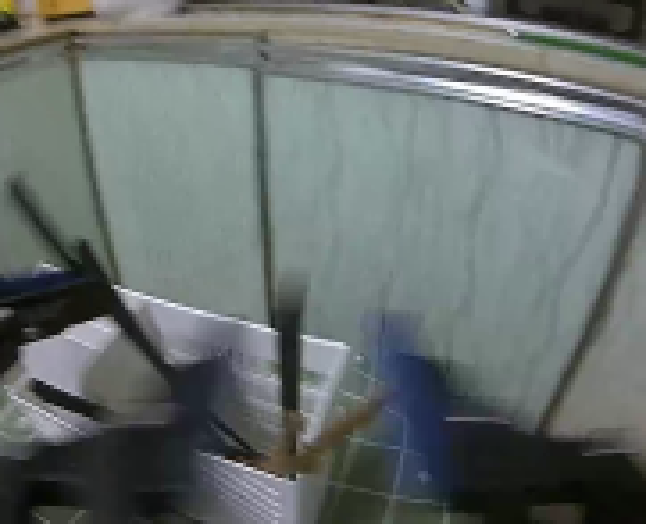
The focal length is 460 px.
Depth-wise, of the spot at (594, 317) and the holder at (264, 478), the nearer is the holder at (264, 478).
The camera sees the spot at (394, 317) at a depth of six hundred six millimetres.
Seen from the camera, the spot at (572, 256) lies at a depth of four hundred thirty-two millimetres.
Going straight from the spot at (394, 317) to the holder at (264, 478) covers four hundred twelve millimetres.
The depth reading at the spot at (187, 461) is seventy-three millimetres.
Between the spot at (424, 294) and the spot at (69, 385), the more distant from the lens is the spot at (424, 294).
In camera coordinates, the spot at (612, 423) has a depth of four hundred seventy-nine millimetres.
